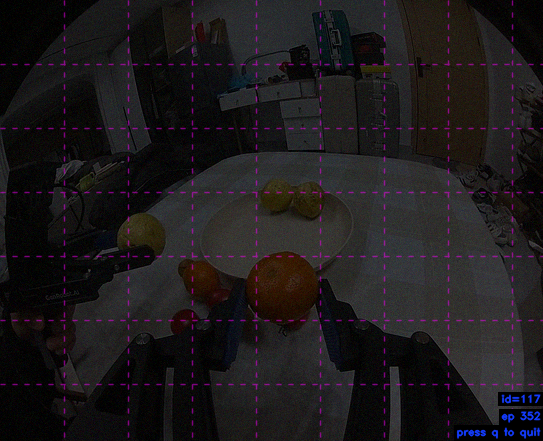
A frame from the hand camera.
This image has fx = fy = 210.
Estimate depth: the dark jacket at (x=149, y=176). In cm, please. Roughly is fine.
66 centimetres
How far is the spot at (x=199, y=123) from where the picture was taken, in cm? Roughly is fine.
187 centimetres
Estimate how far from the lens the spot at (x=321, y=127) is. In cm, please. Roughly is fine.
164 centimetres
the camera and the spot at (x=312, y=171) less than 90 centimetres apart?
yes
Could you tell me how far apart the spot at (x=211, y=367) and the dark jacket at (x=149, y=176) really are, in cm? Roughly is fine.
81 centimetres
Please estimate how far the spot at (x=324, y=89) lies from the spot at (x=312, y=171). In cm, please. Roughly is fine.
144 centimetres
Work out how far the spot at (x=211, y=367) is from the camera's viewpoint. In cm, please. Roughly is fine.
6 centimetres
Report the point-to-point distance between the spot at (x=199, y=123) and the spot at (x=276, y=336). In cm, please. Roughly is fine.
229 centimetres
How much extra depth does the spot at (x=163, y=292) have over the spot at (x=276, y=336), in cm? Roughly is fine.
6 centimetres
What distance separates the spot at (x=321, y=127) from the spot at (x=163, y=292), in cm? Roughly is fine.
181 centimetres
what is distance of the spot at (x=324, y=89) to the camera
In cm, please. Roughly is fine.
138 centimetres
